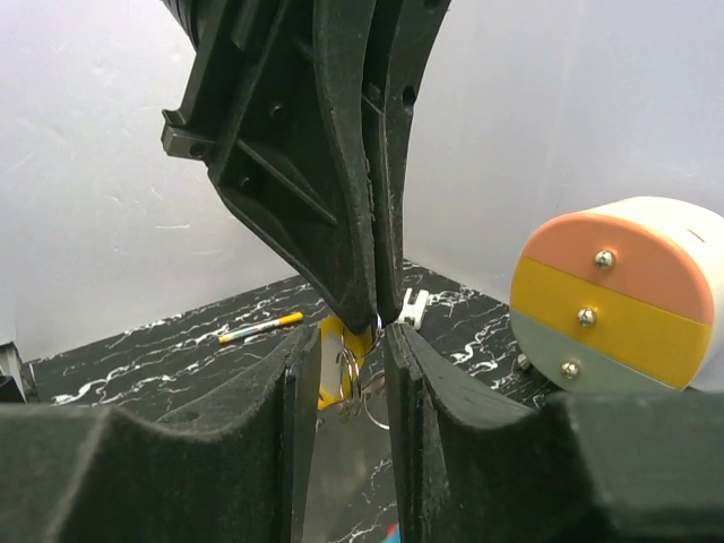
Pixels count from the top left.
In camera coordinates, the surface at (309,119) has a depth of 15.0cm.
For the surface at (333,320) versus the surface at (606,29), the deeper object is the surface at (606,29).
As far as I can tell, the surface at (628,198) is 64.1cm from the camera.
The range from the camera to the surface at (682,151) is 57.7cm.
From the surface at (682,151) to the surface at (309,119) it is 62.1cm.
The depth of the surface at (626,75) is 60.7cm.
